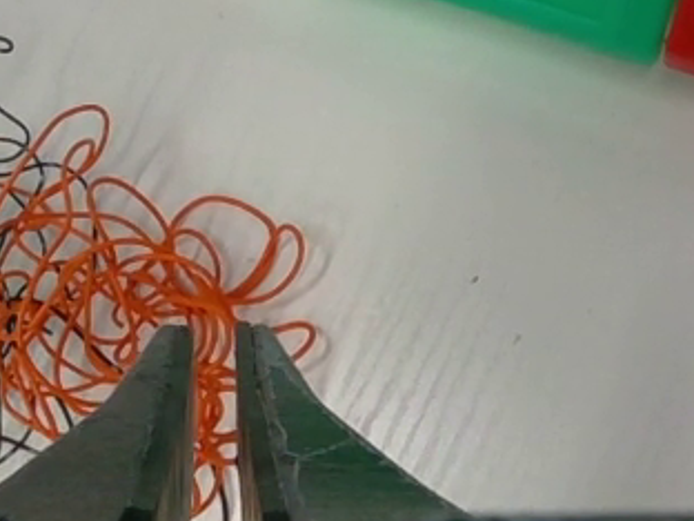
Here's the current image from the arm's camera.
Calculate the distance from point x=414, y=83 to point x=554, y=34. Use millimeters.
50 mm
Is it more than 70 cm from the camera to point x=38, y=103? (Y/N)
N
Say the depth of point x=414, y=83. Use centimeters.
30 cm
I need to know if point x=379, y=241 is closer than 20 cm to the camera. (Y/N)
N
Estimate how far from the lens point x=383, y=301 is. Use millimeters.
287 mm
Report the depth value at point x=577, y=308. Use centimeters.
27 cm
